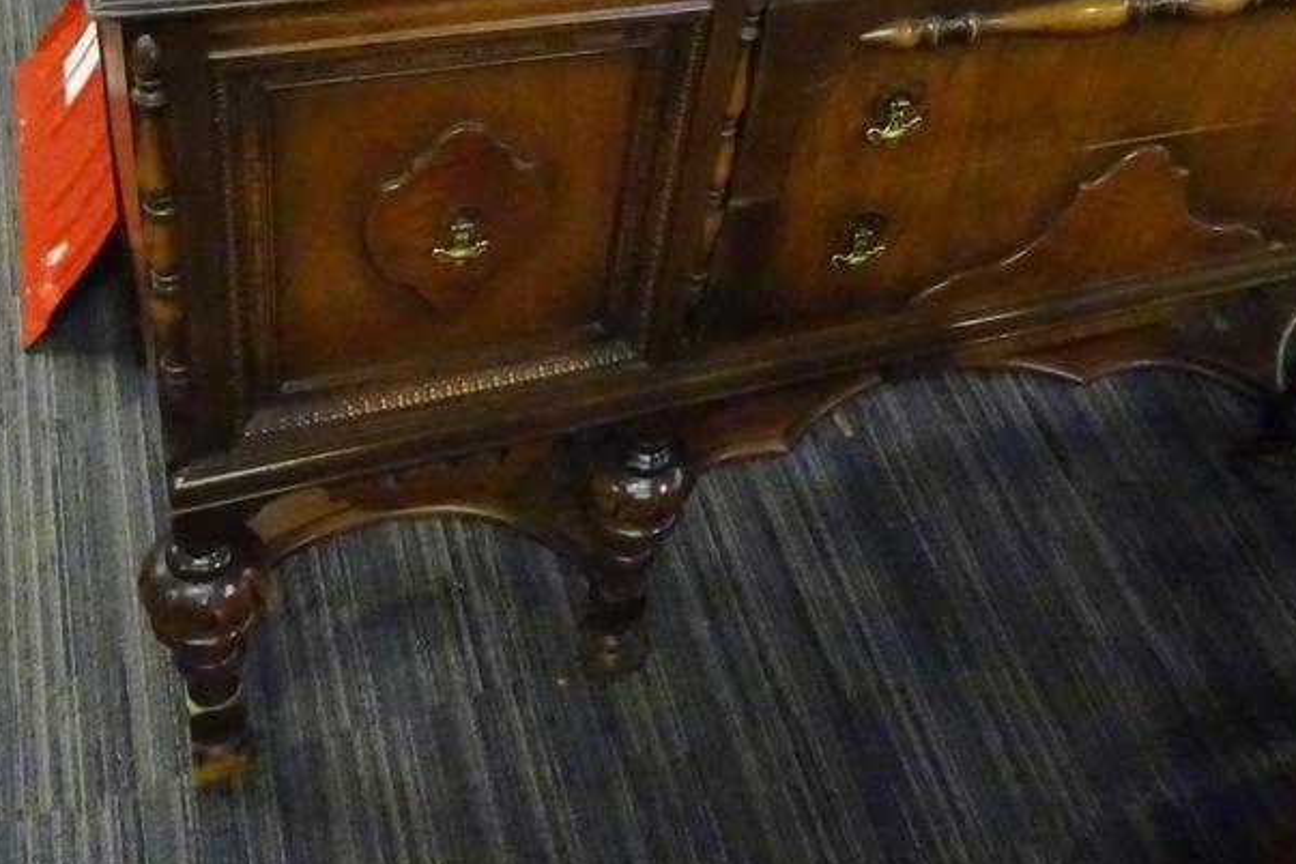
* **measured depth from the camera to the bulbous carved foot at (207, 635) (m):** 2.182
